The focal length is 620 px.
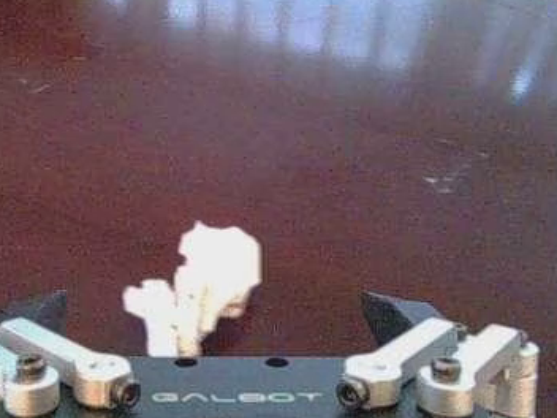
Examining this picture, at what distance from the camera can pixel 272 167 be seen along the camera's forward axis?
0.30 m

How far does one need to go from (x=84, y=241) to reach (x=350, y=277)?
4.36 inches

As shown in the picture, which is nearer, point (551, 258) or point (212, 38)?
point (551, 258)

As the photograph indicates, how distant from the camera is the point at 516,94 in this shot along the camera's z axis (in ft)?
1.18

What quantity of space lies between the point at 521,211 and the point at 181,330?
166 mm

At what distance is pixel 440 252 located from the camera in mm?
272

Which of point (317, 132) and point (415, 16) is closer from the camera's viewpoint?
point (317, 132)

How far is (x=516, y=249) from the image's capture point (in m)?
0.28

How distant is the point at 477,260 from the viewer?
0.27 metres

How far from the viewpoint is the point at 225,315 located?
23.8cm

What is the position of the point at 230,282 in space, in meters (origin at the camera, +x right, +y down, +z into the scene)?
(-0.019, 0.027, 0.235)

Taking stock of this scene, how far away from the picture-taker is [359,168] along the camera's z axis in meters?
0.30

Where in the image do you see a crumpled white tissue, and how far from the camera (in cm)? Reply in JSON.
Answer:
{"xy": [201, 284], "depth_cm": 23.0}

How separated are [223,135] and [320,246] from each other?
0.271ft

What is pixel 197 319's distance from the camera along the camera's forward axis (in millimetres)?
223

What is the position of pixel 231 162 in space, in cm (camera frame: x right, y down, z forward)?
(-2.3, -2.3, 30.0)

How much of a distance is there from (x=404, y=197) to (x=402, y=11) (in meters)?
0.18
